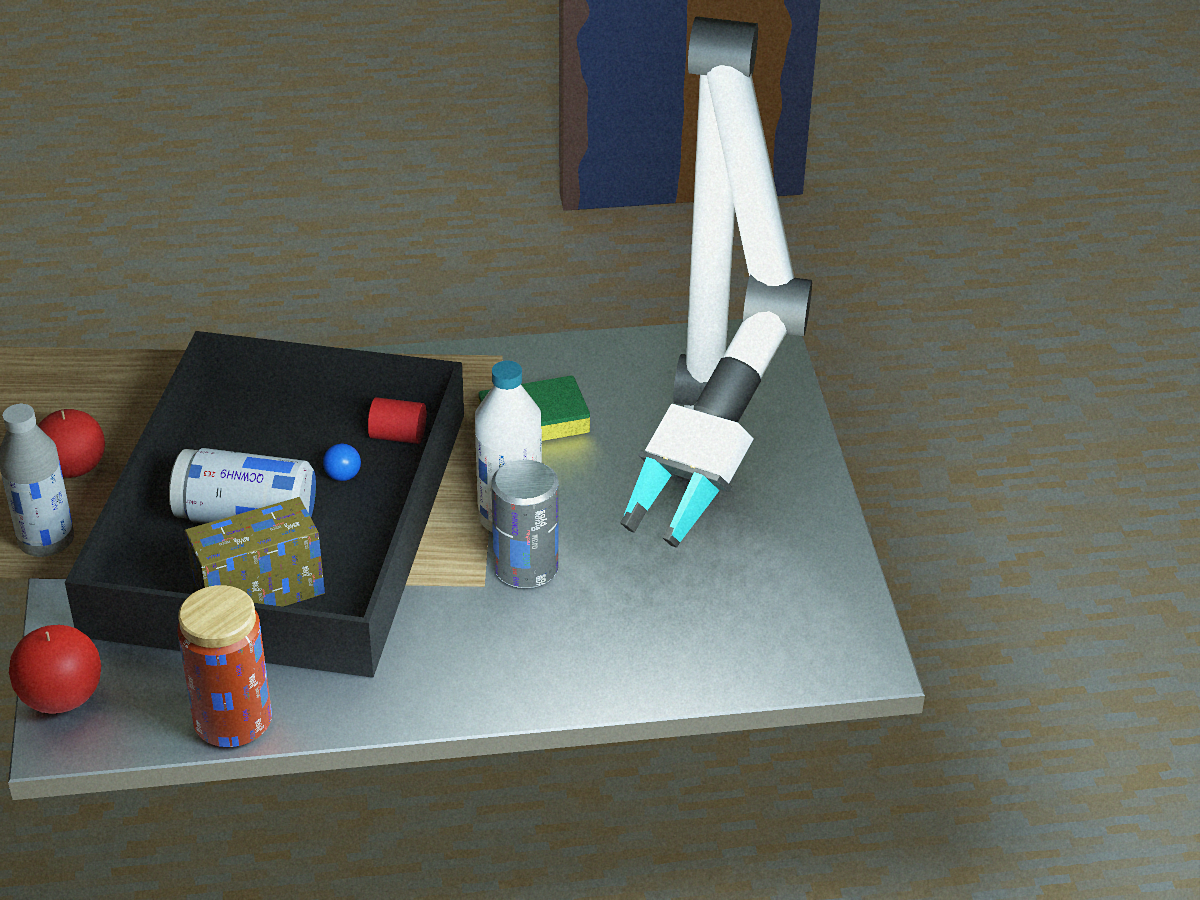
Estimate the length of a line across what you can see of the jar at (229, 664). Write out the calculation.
Physical size ≈ 7.2 cm
Endpoints: (184, 671), (264, 660)
Size in the image = sqrt((264 - 184)^2 + (671 - 660)^2) = 81 px
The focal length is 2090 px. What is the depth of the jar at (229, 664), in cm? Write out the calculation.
Depth = focal length * physical size / size in the image = 2090 * 7.2 / 81 = 185.8 cm
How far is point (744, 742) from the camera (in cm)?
279.7
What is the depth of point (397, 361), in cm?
227.4
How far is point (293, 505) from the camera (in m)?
2.071
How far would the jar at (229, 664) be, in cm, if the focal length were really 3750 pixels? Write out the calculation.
Depth = focal length * physical size / size in the image = 3750 * 7.2 / 81 = 333.3 cm
